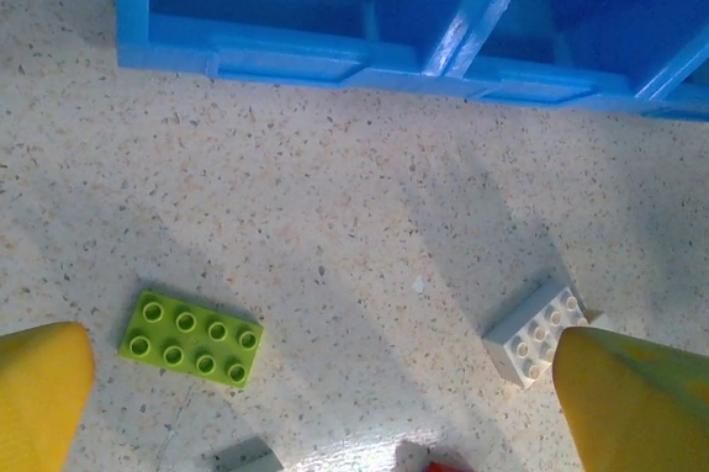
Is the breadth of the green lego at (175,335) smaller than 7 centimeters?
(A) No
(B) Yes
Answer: B
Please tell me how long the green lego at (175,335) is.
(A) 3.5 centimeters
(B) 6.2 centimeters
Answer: B
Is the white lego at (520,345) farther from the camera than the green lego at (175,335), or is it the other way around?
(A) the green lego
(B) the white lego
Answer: B
